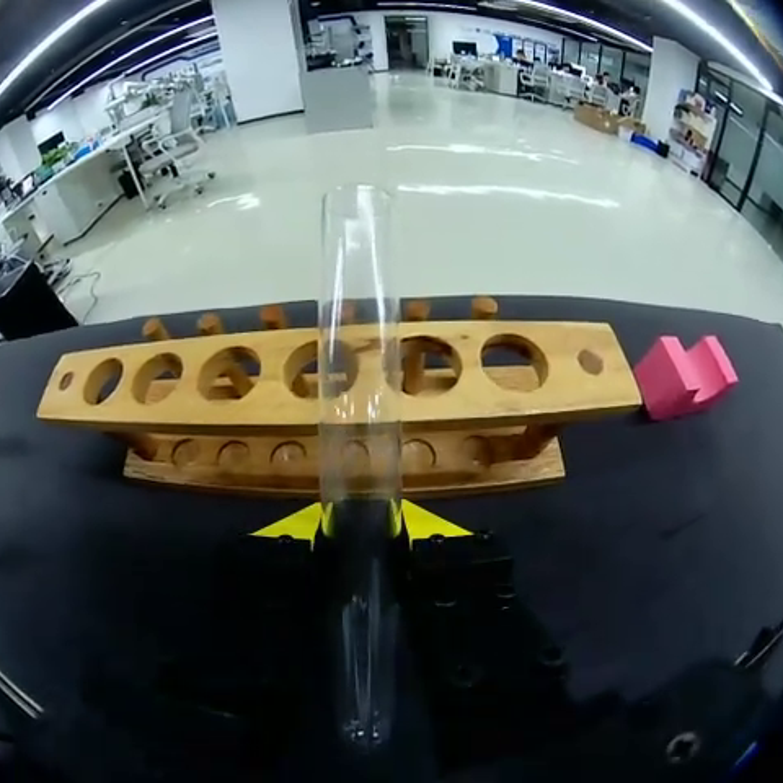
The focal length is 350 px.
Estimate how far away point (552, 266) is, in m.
1.496
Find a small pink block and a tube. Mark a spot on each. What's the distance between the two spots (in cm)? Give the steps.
Small pink block: pixel (666, 390), depth: about 15.5 cm
Tube: pixel (358, 358), depth: about 9.0 cm
Gap in the image plane: about 18.6 cm
Depth gap = 15.5 - 9.0 = 6.5 cm
Straight-line distance = sqrt(gap in the image plane^2 + depth gap^2) = sqrt(18.6^2 + 6.5^2) = 19.7 cm
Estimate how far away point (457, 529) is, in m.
0.093
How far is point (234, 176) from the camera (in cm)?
231.5
